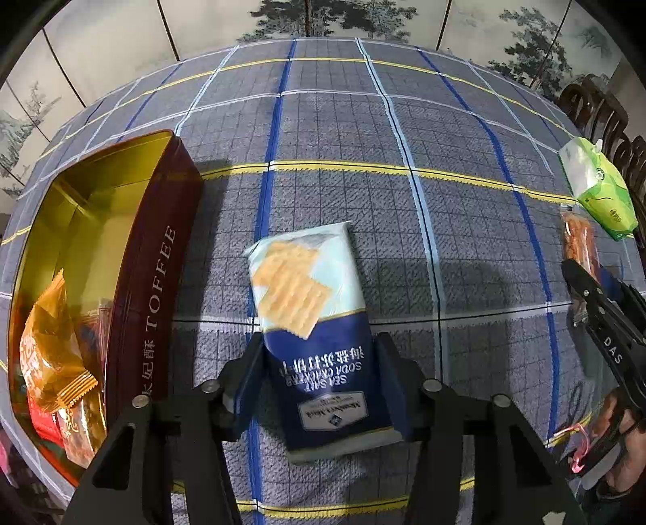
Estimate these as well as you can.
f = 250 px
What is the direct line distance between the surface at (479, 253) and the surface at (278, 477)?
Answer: 18.3 cm
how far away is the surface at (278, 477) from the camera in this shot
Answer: 9.8 cm
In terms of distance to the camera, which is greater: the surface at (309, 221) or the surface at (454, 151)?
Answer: the surface at (454, 151)
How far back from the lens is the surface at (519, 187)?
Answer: 16.3 cm
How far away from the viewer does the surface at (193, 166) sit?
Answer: 14.1 cm
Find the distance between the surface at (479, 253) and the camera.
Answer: 14.2 cm
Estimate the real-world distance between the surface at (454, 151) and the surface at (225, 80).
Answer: 27.2 cm
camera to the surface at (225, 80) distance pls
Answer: 21.9 cm
